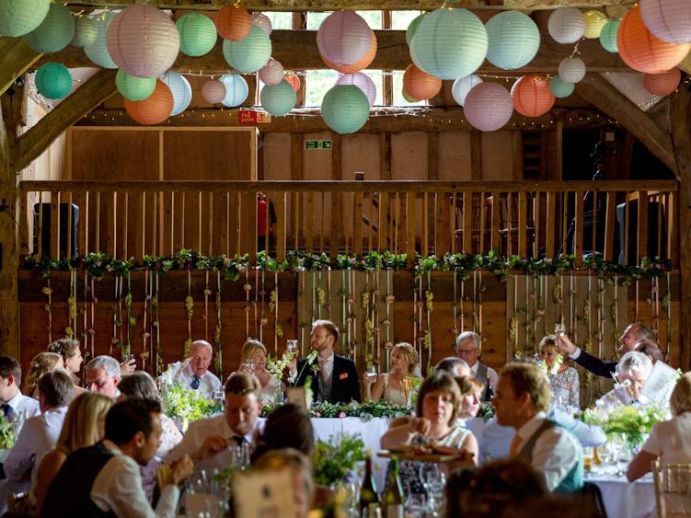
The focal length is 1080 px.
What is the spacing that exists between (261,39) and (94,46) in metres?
1.21

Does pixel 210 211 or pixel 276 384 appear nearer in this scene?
pixel 276 384

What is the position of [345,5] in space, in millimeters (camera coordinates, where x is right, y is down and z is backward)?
(0, -1884, -8039)

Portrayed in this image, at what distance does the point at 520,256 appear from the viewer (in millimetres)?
11044

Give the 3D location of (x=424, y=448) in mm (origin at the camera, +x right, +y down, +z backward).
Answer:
(305, 732, -4186)

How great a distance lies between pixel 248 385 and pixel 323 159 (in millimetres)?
10779

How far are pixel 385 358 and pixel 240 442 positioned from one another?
6.17m

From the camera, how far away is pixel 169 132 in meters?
14.7

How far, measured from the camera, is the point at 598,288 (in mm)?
11035

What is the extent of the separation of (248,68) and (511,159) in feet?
26.8

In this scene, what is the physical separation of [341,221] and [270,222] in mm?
1175

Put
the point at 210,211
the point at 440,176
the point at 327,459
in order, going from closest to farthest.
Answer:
1. the point at 327,459
2. the point at 210,211
3. the point at 440,176

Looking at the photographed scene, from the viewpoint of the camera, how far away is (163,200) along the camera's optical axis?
1111 centimetres

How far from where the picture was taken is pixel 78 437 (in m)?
4.42

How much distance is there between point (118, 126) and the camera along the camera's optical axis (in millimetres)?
14978

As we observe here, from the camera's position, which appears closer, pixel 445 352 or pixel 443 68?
pixel 443 68

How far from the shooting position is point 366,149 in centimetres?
1560

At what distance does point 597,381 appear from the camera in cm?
1107

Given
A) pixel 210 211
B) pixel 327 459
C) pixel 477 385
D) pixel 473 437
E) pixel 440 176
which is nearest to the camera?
pixel 327 459

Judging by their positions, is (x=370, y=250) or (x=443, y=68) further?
(x=370, y=250)

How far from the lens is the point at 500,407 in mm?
4509

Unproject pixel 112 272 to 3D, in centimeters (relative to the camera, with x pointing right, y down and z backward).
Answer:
(-237, 14, -1102)

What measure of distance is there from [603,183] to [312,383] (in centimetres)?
427
